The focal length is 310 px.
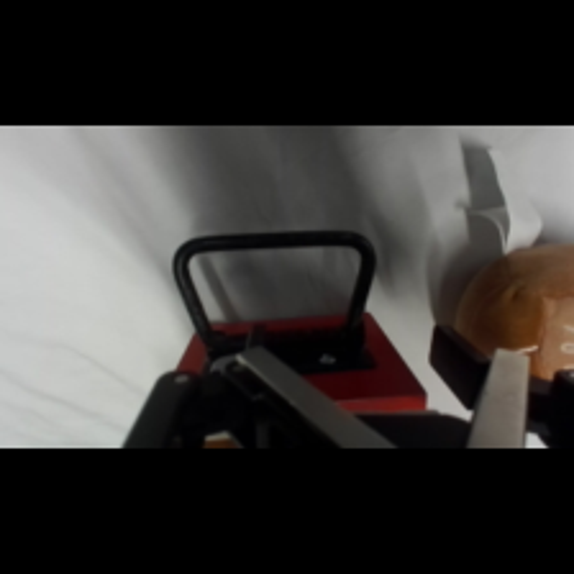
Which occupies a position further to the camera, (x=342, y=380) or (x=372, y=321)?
(x=372, y=321)

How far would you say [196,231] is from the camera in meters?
0.191

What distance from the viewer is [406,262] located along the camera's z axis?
20.5 cm

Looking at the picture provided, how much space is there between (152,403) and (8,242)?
17.5 cm

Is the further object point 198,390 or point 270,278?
point 270,278

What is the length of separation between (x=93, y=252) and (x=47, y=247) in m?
0.027

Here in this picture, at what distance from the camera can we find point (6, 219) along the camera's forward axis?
18.3 centimetres

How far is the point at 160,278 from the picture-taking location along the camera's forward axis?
0.201 meters

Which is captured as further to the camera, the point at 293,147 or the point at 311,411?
the point at 293,147

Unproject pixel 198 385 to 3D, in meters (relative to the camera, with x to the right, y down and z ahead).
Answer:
(-0.029, 0.031, 0.101)

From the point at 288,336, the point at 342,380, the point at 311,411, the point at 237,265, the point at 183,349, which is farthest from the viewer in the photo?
the point at 183,349

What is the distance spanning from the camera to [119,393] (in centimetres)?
23.3

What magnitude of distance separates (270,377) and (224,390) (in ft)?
0.066

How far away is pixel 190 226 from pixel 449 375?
0.160m

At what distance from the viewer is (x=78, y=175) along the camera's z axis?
0.578ft

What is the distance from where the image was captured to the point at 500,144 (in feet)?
0.591

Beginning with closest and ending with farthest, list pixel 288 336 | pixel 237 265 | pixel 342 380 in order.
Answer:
1. pixel 342 380
2. pixel 288 336
3. pixel 237 265

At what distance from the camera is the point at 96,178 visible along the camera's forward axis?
0.177 metres

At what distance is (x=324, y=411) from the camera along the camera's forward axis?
0.080 metres

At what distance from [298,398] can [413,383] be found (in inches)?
3.16

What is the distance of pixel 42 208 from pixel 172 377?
0.507 feet

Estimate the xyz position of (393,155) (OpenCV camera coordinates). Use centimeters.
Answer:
(6.1, -7.9, 18.0)

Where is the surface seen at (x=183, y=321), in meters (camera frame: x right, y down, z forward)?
(-0.072, 0.021, 0.213)
